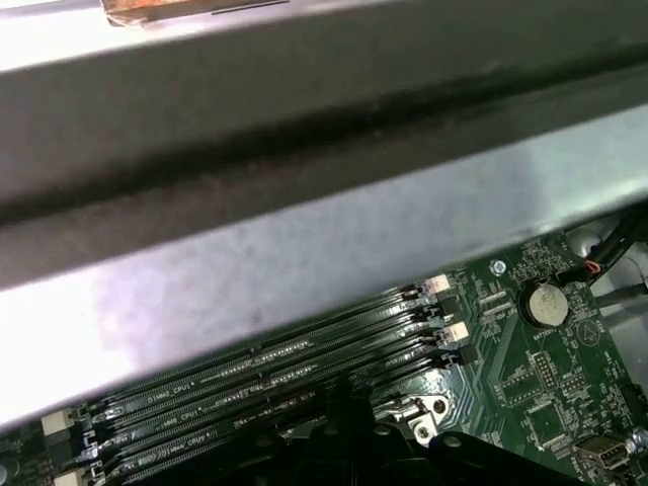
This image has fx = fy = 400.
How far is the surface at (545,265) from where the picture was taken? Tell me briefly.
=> Estimated at 7.7 in.
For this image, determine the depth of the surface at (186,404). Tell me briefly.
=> Estimated at 6.2 in.
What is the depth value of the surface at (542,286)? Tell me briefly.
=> About 7.4 in.
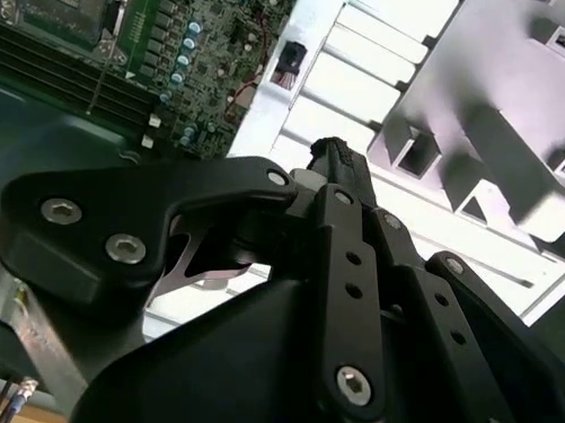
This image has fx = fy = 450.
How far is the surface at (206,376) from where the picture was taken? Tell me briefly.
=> Estimated at 2.6 in.
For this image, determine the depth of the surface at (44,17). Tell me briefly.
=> Estimated at 12.9 in.
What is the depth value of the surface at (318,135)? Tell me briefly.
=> About 15.2 in.
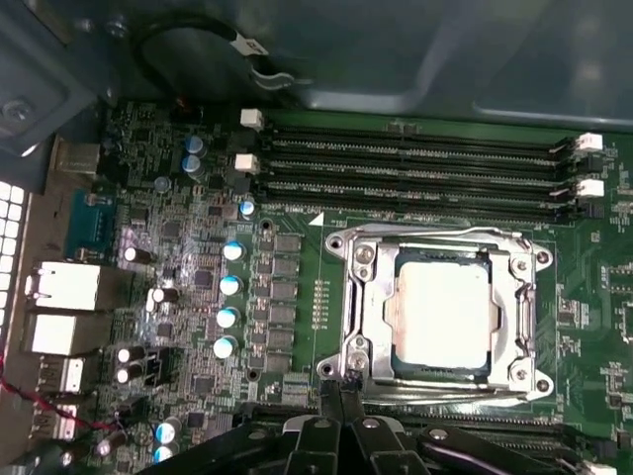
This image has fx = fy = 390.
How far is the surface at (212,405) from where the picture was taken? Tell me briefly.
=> Estimated at 6.7 in.
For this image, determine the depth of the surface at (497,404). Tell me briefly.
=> Estimated at 6.7 in.
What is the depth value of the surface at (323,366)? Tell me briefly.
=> About 6.8 in.
